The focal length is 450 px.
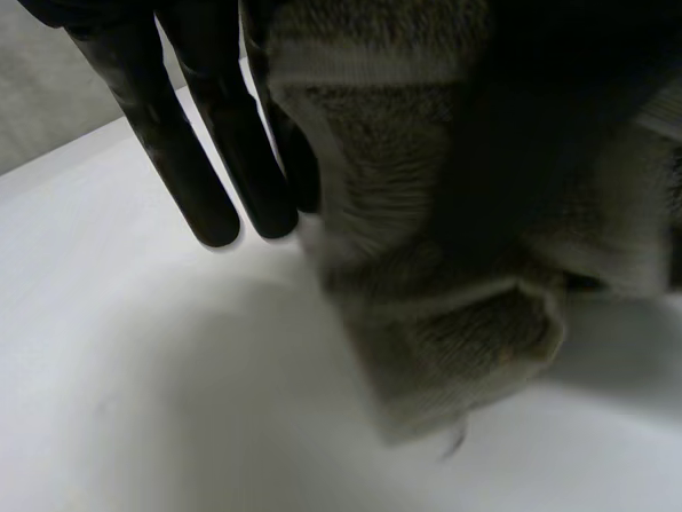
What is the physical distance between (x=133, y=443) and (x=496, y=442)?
211 millimetres

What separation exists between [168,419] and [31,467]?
82 mm

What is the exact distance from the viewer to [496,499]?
22.4 centimetres

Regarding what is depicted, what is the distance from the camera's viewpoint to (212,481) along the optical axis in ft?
0.815

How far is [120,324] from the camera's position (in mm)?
339

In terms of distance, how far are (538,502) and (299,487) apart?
0.122 meters

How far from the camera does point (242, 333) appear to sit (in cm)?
31.8

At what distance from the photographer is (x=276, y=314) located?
1.072 ft

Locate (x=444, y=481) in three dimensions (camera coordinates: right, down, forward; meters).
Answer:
(0.054, 0.117, 0.232)

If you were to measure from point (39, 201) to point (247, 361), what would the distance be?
34.4 cm

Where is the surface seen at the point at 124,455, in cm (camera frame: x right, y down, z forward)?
(-12.8, 11.8, 26.6)

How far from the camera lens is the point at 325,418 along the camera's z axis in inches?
10.45

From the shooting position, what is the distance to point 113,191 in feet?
1.557

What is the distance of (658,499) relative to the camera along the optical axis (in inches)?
8.41

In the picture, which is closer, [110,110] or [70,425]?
[70,425]

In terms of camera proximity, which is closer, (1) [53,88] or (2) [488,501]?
(2) [488,501]

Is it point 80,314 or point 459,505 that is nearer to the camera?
point 459,505

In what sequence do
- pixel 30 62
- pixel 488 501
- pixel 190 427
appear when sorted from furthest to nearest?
1. pixel 30 62
2. pixel 190 427
3. pixel 488 501

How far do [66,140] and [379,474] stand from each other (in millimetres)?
579

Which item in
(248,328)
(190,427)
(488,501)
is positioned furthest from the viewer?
(248,328)

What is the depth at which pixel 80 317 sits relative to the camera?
0.350 metres

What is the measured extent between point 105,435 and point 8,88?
0.472m

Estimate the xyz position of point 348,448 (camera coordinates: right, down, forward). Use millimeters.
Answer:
(4, 108, 252)
